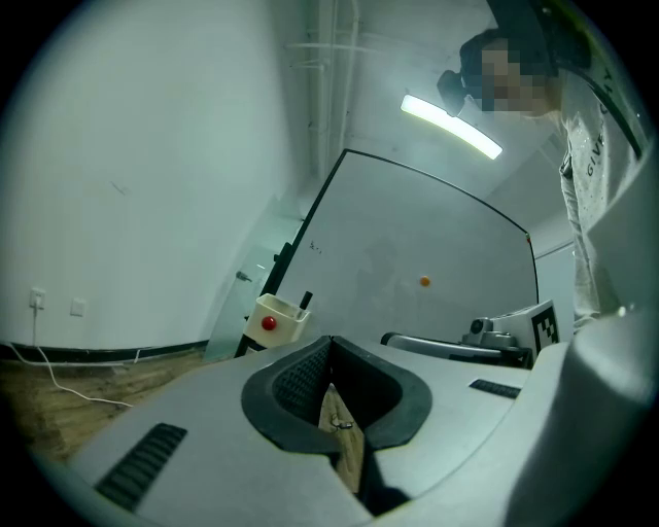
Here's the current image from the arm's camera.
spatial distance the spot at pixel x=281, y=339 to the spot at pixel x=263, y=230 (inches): 85.2
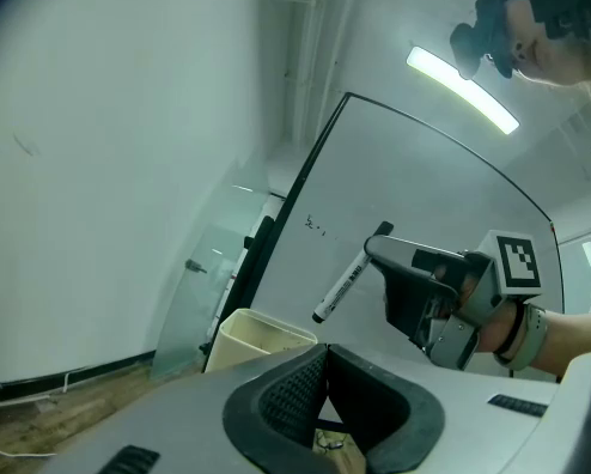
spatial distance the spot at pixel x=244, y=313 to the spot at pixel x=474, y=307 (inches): 11.4
